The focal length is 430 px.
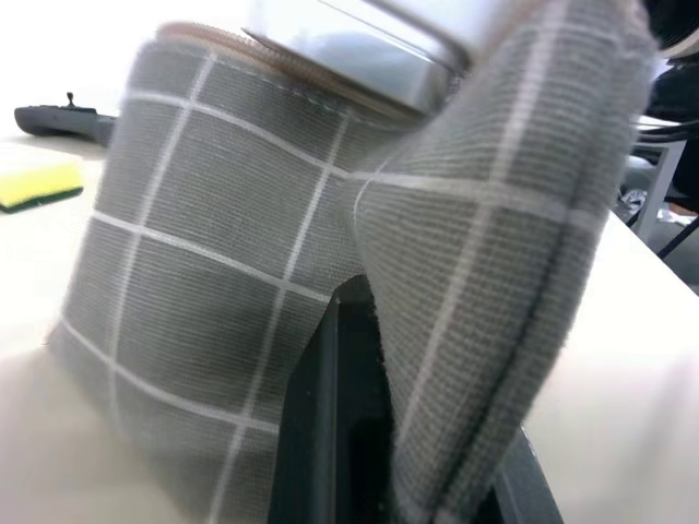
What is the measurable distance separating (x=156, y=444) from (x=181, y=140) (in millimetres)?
65

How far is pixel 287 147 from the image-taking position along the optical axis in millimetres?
90

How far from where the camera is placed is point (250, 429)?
0.290ft

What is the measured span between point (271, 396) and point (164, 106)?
0.210 ft

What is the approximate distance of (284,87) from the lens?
8.7 centimetres

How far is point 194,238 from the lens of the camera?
0.087 metres

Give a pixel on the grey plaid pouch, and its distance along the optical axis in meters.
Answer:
(328, 250), 0.092 meters

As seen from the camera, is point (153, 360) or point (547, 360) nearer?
point (547, 360)

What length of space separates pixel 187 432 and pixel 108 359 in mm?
23

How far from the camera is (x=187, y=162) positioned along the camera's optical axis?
0.286ft

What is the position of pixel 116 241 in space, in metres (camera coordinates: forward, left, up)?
(0.090, 0.048, 0.004)

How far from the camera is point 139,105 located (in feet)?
0.299

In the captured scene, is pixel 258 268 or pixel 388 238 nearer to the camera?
pixel 388 238

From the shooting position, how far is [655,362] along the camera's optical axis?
211 mm

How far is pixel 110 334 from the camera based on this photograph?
0.296ft

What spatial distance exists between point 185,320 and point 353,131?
5.2 cm

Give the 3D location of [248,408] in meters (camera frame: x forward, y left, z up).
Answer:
(0.089, 0.020, -0.030)

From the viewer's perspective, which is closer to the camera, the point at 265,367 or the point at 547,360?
the point at 547,360
